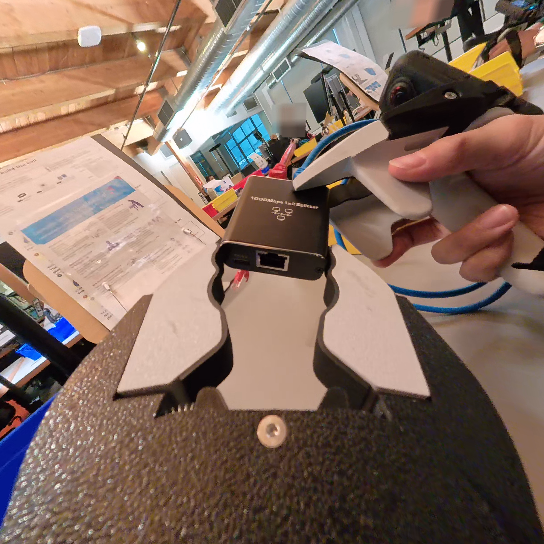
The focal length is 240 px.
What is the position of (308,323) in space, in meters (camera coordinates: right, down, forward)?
(0.050, 0.070, 0.330)

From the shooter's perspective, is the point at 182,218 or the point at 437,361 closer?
the point at 437,361

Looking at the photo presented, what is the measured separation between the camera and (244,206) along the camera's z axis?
0.430ft

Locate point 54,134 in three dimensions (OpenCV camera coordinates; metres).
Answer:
(-3.901, -2.465, 4.287)

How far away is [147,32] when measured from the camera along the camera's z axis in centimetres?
365.6

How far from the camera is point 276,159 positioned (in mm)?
3956

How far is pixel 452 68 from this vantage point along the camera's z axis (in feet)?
0.577

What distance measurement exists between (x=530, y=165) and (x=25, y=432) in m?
0.559

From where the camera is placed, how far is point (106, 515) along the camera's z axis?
1.59 inches

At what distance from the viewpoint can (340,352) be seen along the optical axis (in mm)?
70

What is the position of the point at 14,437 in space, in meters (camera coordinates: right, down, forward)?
(-0.325, 0.208, 0.313)

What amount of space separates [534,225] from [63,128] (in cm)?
635.8

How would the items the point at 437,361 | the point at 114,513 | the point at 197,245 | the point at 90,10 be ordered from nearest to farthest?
the point at 114,513
the point at 437,361
the point at 197,245
the point at 90,10

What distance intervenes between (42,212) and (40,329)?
0.399 meters

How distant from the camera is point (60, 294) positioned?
43.6 centimetres

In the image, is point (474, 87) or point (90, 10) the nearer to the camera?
point (474, 87)

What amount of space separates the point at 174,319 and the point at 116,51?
18.261 ft

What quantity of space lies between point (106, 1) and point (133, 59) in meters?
1.422

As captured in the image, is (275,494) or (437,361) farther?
(437,361)

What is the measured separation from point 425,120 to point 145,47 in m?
5.197

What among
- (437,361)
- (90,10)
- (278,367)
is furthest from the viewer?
(90,10)

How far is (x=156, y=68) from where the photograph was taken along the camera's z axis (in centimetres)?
429.5

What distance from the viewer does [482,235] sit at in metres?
0.131
